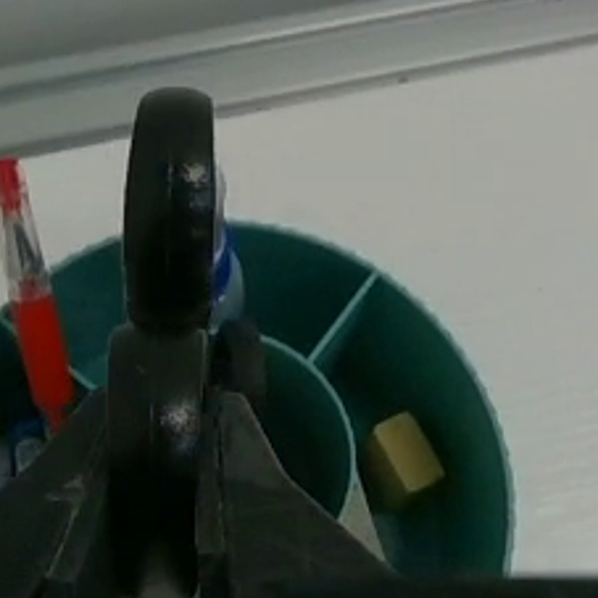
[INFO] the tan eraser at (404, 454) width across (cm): 2.2
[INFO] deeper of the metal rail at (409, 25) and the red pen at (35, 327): metal rail
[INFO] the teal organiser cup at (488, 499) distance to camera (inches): 10.5
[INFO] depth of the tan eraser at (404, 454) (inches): 11.6
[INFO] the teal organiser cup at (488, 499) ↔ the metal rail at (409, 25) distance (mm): 255
